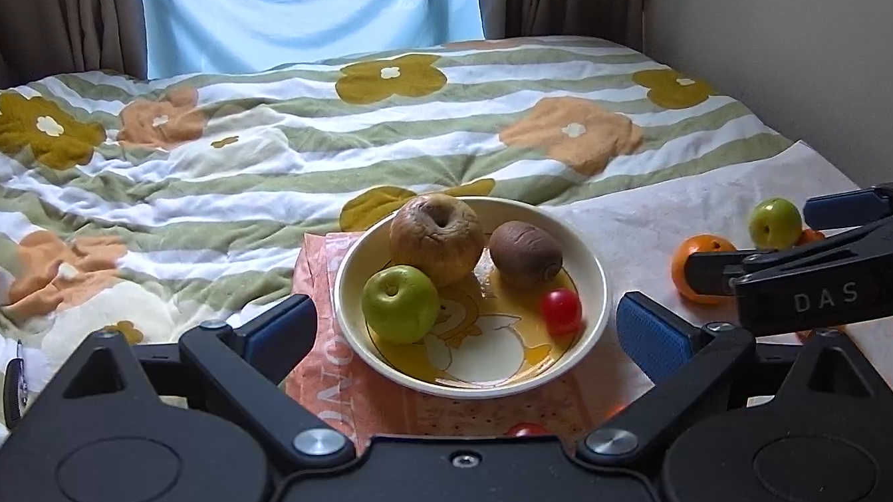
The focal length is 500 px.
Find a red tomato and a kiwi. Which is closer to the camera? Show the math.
Red tomato: at (562, 311), depth ≈ 33.2 cm
Kiwi: at (526, 254), depth ≈ 36.5 cm
Compare the depths: 33.2 < 36.5
Answer: red tomato
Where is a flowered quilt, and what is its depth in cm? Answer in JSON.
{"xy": [137, 209], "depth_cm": 79.0}
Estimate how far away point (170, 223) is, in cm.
76.4
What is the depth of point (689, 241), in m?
0.370
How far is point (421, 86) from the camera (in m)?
1.127
